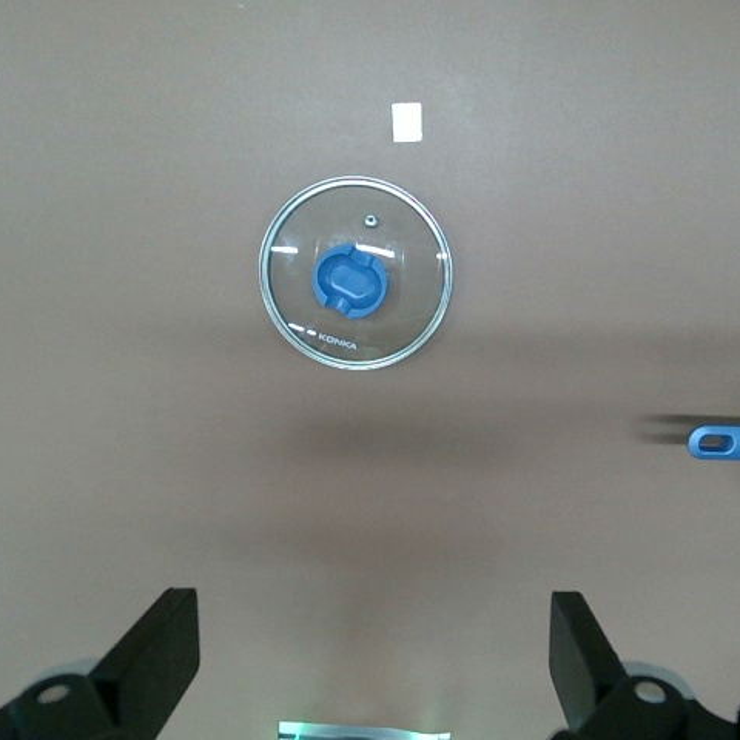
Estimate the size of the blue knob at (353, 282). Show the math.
Physical span: about 6.6 cm
Edge pixels: (316, 263), (385, 298)
Span in the image = sqrt((385 - 316)^2 + (298 - 263)^2) = 77 px
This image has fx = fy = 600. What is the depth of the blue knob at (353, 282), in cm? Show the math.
Depth = focal length * physical span / span in the image = 600 * 6.6 / 77 = 51.4 cm
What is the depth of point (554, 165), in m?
0.504
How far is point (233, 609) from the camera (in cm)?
62.4
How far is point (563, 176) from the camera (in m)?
0.506
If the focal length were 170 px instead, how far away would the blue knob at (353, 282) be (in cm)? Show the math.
Depth = focal length * physical span / span in the image = 170 * 6.6 / 77 = 14.6 cm
